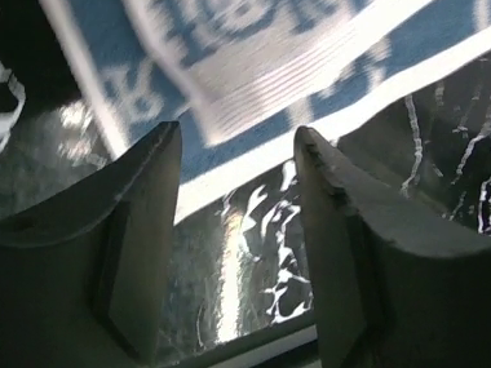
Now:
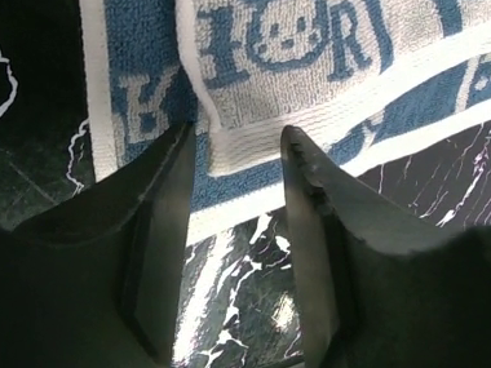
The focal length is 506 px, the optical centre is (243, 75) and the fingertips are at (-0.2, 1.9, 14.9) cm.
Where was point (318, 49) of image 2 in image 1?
[272, 8]
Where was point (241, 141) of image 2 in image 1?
[228, 110]
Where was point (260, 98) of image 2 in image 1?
[234, 66]
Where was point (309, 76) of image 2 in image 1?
[274, 35]
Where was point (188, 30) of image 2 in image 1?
[143, 21]
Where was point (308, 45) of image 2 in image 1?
[261, 7]
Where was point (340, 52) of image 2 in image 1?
[299, 6]
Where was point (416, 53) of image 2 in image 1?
out of view
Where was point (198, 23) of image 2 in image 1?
[151, 13]
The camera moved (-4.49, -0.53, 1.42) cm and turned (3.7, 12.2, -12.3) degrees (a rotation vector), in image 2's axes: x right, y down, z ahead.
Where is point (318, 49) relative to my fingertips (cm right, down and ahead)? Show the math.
Match in image 1: (272, 8)
Lens distortion: small
With the camera's turn undone = (272, 8) rotated by (-3.7, -12.2, 12.3) degrees = (175, 37)
Parallax in x = 175 − 318 = -143 px
Pixels from centre = 175 − 243 = -68 px
Depth = (focal length × move right − pixels from centre × move ahead) / parallax = (506 × (-4.49) − (-68) × 1.42) / (-143) = (-2271.94 − (-96.56)) / (-143) = -2175.38 / (-143) = 15.2 cm
Right of the camera = (x − centre x) × depth / focal length = (318 − 243) × 15.2 / 506 = 2.3 cm
Down from the camera = (y − centre y) × depth / focal length = (49 − 75) × 15.2 / 506 = -0.8 cm
Offset = (right, down, depth) − fingertips = (2.3, -0.8, 15.2) − (-0.2, 1.9, 14.9) = (2.5, -2.7, 0.3) cm
Is that point where the fingertips would close? no
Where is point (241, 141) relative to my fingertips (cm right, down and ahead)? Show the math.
Match in image 1: (228, 110)
Lens distortion: small
With the camera's turn undone = (228, 110) rotated by (-3.7, -12.2, 12.3) degrees = (107, 128)
Parallax in x = 107 − 241 = -134 px
Pixels from centre = 107 − 243 = -136 px
Depth = (focal length × move right − pixels from centre × move ahead) / parallax = (506 × (-4.49) − (-136) × 1.42) / (-134) = (-2271.94 − (-193.12)) / (-134) = -2078.82 / (-134) = 15.5 cm
Right of the camera = (x − centre x) × depth / focal length = (241 − 243) × 15.5 / 506 = -0.1 cm
Down from the camera = (y − centre y) × depth / focal length = (141 − 75) × 15.5 / 506 = 2.0 cm
Offset = (right, down, depth) − fingertips = (-0.1, 2.0, 15.5) − (-0.2, 1.9, 14.9) = (0.1, 0.1, 0.6) cm
Is that point where the fingertips would close? yes
